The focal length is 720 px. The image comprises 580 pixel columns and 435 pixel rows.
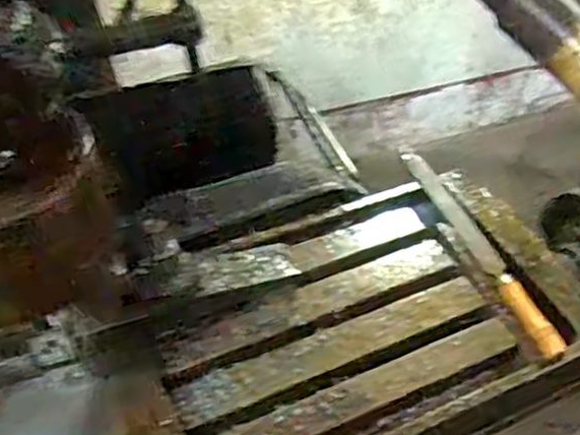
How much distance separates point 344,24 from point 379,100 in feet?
0.891

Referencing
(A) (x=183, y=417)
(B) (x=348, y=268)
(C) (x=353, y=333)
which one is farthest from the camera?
(B) (x=348, y=268)

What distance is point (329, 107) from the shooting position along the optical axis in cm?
196.2

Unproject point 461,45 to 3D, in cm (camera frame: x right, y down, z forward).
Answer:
(47.7, -47.8, 195.0)

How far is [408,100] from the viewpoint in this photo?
2007 millimetres

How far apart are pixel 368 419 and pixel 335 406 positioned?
2.6 cm

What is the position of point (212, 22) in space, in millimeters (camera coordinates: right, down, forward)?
(-171, -455, 1749)

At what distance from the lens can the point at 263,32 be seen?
5.890ft

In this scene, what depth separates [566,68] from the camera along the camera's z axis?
0.269 meters

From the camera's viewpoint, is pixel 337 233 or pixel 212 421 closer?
pixel 212 421

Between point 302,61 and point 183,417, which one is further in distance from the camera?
point 302,61

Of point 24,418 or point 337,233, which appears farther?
point 337,233

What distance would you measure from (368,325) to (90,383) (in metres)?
0.204

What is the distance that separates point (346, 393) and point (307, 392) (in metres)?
0.029

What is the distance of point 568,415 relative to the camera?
1.338 meters

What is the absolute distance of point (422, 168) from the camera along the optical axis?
699 mm

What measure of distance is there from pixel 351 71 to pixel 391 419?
1.483m

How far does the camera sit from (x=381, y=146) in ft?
6.889

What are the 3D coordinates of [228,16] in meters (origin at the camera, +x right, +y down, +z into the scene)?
(-0.137, -0.471, 1.750)

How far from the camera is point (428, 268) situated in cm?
61.2

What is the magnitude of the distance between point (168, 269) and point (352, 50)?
1.428m

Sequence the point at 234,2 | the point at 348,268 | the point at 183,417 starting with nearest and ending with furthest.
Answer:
the point at 183,417 → the point at 348,268 → the point at 234,2

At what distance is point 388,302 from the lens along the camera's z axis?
0.591 metres
